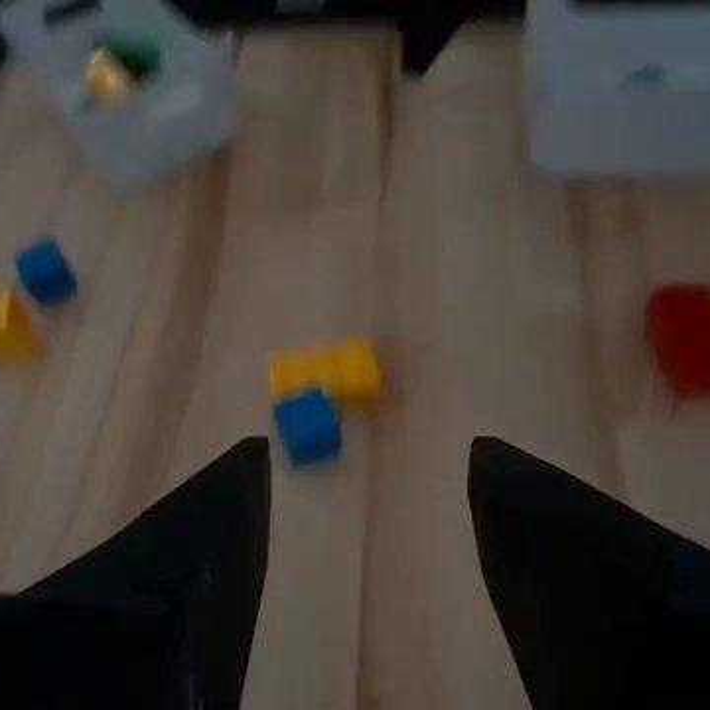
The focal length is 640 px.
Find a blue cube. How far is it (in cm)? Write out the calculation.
Pixel: (308, 425)
Endpoints: (296, 394), (323, 460)
Apparent span = sqrt((323 - 296)^2 + (460 - 394)^2) = 71 px
Physical span: about 4.0 cm
Depth = focal length * physical span / apparent span = 640 * 4.0 / 71 = 36.1 cm
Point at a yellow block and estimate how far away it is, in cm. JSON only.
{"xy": [2, 324], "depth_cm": 40.1}
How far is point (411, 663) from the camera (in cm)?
30.2
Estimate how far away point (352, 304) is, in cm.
42.6
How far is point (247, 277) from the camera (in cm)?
44.7
